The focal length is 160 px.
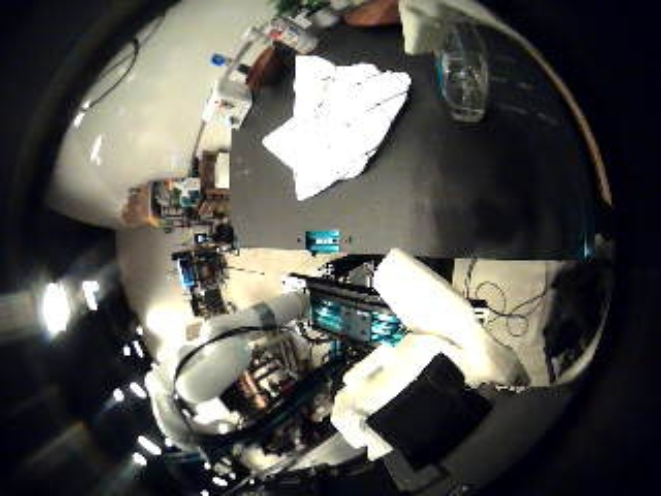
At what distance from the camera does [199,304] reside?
12.756 ft

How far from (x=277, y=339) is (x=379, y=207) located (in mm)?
2105

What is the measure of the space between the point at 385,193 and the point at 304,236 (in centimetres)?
20.2

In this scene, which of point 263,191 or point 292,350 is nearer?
point 263,191

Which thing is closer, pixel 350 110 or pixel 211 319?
pixel 350 110

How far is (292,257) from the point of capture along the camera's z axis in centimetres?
171.3

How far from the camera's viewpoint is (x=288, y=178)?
0.376m

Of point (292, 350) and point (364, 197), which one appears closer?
point (364, 197)

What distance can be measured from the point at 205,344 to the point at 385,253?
1.264ft

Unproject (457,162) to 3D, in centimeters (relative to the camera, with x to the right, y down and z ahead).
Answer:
(17.4, -11.1, 15.5)

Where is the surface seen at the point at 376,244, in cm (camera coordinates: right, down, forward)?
(8.0, 0.0, 25.1)

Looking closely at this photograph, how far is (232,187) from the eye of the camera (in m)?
0.651

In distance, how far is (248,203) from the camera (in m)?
0.536

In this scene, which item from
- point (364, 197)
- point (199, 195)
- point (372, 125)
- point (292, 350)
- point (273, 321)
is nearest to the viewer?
point (372, 125)

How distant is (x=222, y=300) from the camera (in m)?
4.174

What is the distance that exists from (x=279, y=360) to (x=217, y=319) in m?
2.915

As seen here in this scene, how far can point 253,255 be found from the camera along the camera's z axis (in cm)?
236.9

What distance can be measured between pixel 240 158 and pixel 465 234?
2.548 feet

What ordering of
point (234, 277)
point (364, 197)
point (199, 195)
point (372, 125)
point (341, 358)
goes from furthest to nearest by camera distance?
point (234, 277) → point (199, 195) → point (341, 358) → point (364, 197) → point (372, 125)

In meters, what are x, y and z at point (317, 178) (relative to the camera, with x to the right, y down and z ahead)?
(-0.020, -0.123, 0.279)

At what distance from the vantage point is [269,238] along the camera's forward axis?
0.461m

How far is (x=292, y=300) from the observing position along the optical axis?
46.6 cm

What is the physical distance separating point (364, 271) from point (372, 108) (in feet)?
2.428
